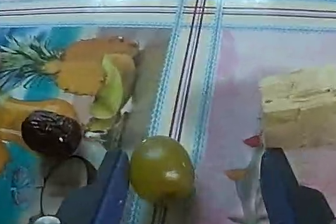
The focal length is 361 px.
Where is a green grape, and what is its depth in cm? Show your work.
Position in the image: (161, 167)
Edges: (154, 136), (167, 201)
Span in the image = √((167 - 154)² + (201 - 136)²) = 66 px
Real span ≈ 2.4 cm
Depth = focal length × real span / span in the image = 361 × 2.4 / 66 = 13.1 cm
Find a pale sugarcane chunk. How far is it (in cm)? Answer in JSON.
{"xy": [308, 106], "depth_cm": 11.5}
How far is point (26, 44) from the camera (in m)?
0.188
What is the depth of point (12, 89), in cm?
17.2
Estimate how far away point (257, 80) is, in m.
0.152
